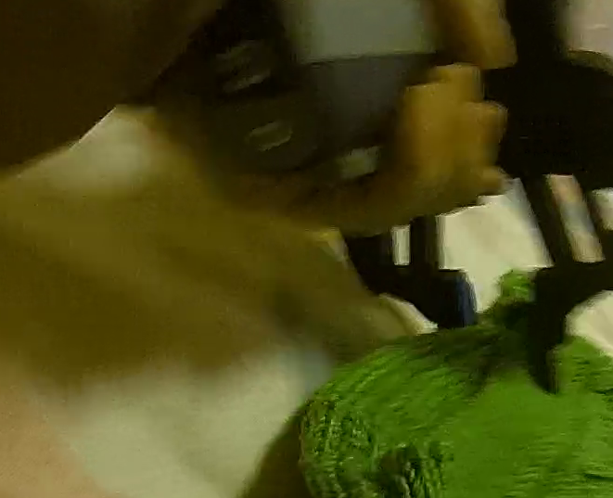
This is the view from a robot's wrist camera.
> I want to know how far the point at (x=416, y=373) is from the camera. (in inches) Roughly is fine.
Its depth is about 8 in.
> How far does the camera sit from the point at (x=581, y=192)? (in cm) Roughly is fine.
It's 23 cm away.
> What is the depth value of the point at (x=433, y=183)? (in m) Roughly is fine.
I'd say 0.18 m.
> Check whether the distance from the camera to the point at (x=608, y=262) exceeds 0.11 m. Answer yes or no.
Yes
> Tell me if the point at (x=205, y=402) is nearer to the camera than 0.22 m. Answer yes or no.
Yes
